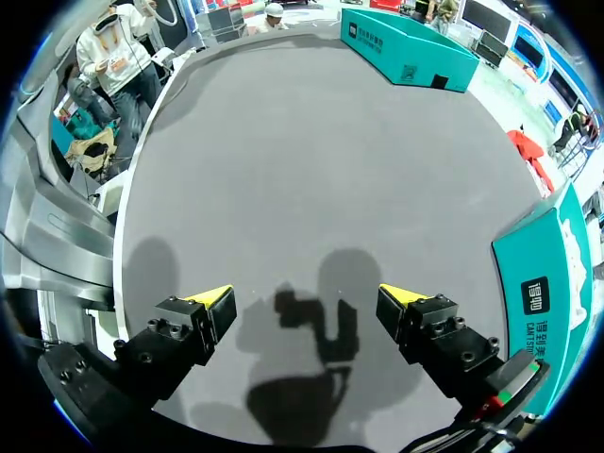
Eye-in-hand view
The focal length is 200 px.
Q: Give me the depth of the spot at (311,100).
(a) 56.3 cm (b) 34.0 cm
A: (b)
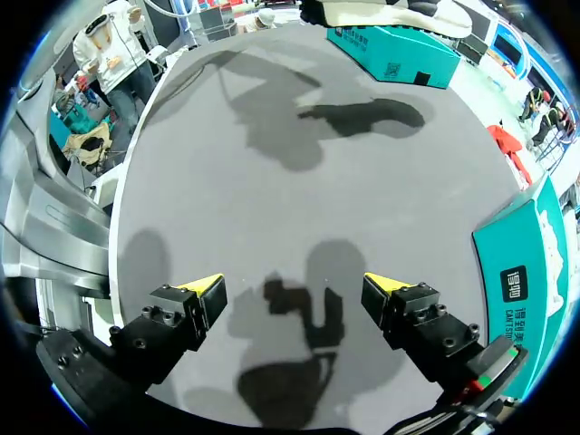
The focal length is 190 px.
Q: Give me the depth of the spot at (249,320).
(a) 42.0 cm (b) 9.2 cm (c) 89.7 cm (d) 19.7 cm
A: (d)
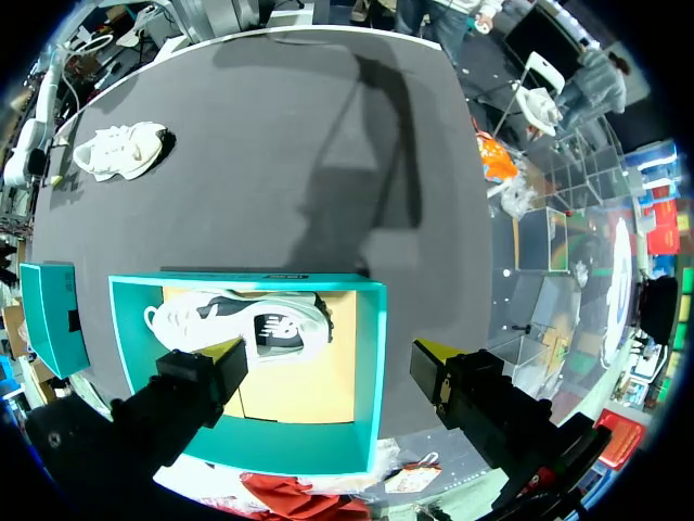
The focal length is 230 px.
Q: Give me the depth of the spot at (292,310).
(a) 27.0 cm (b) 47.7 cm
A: (a)
